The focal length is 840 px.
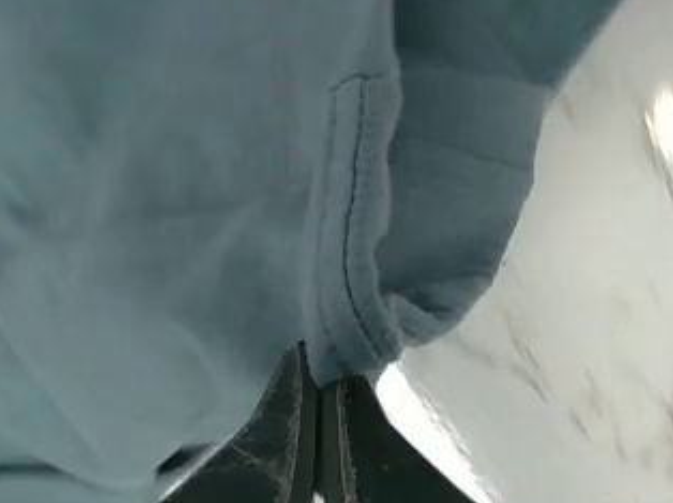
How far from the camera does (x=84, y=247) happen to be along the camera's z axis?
29.8 centimetres

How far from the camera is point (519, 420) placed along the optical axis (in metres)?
0.271

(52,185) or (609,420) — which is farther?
(52,185)

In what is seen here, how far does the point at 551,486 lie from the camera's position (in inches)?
10.74

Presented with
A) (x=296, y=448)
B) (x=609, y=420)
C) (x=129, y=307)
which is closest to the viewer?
(x=296, y=448)

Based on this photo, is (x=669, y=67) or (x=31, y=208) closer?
(x=669, y=67)

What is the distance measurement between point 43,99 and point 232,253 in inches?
3.59

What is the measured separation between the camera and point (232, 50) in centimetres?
26.7

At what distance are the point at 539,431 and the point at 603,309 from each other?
0.046 meters

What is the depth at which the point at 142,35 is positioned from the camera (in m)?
0.279

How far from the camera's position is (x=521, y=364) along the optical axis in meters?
0.267

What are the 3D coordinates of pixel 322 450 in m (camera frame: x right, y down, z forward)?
(-0.002, 0.024, 0.100)

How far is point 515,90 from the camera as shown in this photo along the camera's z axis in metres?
0.248

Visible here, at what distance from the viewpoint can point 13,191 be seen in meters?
0.308

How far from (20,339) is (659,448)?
0.228m

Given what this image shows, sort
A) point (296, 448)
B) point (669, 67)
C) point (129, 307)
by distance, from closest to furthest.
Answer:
point (296, 448), point (669, 67), point (129, 307)

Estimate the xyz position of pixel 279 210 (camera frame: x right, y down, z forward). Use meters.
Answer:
(-0.018, -0.013, 0.266)

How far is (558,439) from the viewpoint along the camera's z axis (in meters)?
0.269

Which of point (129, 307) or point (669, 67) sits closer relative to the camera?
point (669, 67)

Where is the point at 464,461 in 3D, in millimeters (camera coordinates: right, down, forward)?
(43, 70, 280)

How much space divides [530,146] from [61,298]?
174 millimetres

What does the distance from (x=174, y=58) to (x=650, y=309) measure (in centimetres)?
17.0

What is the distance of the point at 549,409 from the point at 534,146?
0.276 ft
